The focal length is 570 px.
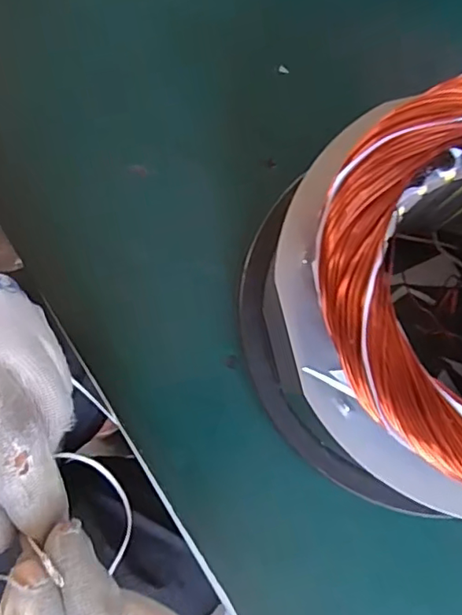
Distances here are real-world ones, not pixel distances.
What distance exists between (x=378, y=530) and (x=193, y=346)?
13.4 cm

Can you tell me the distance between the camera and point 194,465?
0.297 metres

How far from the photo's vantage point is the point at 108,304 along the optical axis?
1.024 feet

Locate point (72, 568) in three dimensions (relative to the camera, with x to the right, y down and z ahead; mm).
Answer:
(-44, 72, 158)

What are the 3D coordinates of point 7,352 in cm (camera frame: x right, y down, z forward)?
(-7.1, 1.4, 17.7)

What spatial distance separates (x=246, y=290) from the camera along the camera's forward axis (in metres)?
0.297

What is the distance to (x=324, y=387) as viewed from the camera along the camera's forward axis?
0.192 m

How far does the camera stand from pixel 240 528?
0.976 feet

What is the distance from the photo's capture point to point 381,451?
192 millimetres

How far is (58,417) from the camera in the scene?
19.0 centimetres

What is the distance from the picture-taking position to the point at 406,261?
0.303 m

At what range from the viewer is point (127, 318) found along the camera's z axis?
312 mm

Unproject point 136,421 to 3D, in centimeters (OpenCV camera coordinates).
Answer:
(-5.0, 5.9, 30.0)
